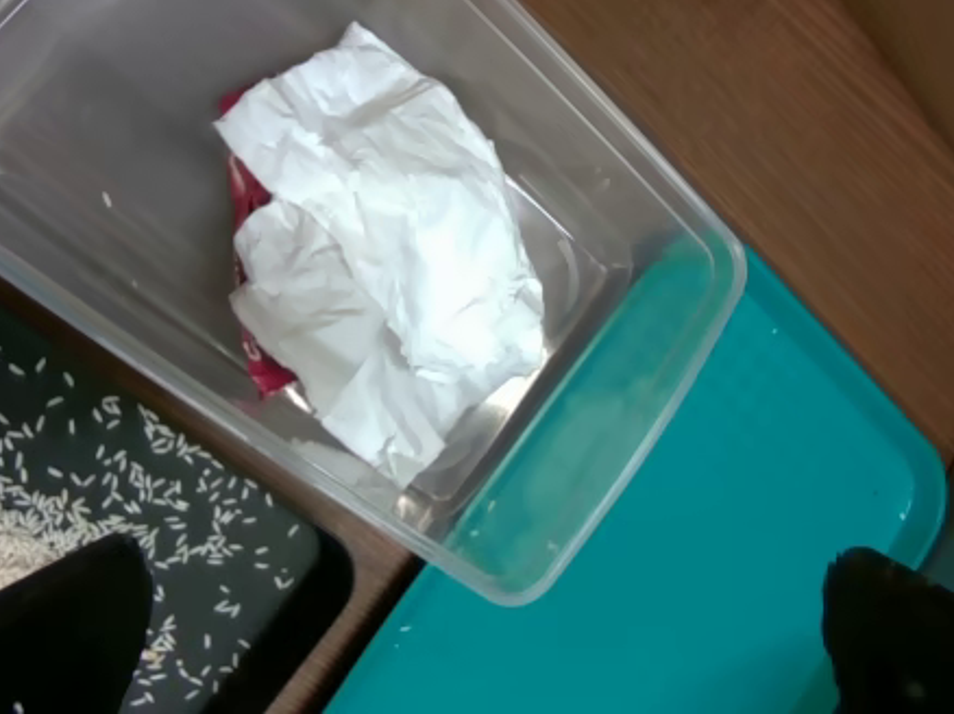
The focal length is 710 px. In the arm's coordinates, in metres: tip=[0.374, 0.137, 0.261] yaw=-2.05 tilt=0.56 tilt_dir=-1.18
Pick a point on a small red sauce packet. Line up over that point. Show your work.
Small red sauce packet: pixel (242, 173)
Spot straight below the gripper: (296, 384)
Gap right in the image ≈ -0.021 m
Gap up in the image ≈ 0.087 m
Image right, in the arm's axes = (cos(yaw), sin(yaw)) = (cos(-2.05), sin(-2.05)) = (-0.461, -0.887)
Image up, in the arm's axes = (-sin(yaw), cos(yaw)) = (0.887, -0.461)
Move = gap right × image right + gap up × image up = -0.021 × (-0.461, -0.887) + 0.087 × (0.887, -0.461) = (0.087, -0.021) m
Target = tip + move = (0.374, 0.137) + (0.087, -0.021) = (0.461, 0.116) m
Distance to move = √(0.087² + (-0.021)²) = 0.089 m
Lined up already (within 0.02 m)? 0.089 ≥ 0.02, so no
